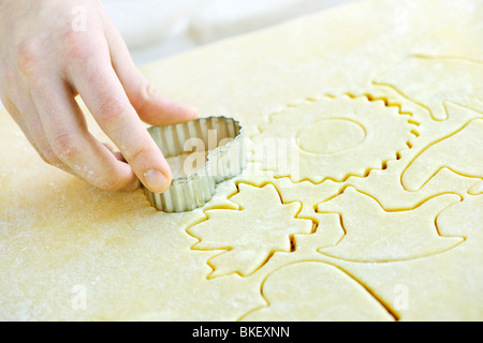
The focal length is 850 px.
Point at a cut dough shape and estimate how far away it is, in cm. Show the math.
Position in the image: (333, 139)
Edges: (255, 150), (414, 129)
Apparent span = sqrt((414 - 255)^2 + (150 - 129)^2) = 160 px
Actual span ≈ 9.1 cm
Distance from the camera = focal length * actual span / apparent span = 850 * 9.1 / 160 = 48.3 cm
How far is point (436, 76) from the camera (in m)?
0.529
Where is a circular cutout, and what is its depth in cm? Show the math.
Position in the image: (331, 136)
Edges: (298, 139), (365, 132)
Apparent span = sqrt((365 - 298)^2 + (139 - 132)^2) = 67 px
Actual span ≈ 3.8 cm
Distance from the camera = focal length * actual span / apparent span = 850 * 3.8 / 67 = 48.2 cm
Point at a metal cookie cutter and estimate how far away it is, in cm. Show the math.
Position in the image: (210, 170)
Edges: (161, 210), (230, 118)
Apparent span = sqrt((230 - 161)^2 + (210 - 118)^2) = 115 px
Actual span ≈ 6.2 cm
Distance from the camera = focal length * actual span / apparent span = 850 * 6.2 / 115 = 45.8 cm
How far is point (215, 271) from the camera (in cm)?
40.6
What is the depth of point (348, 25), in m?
0.613
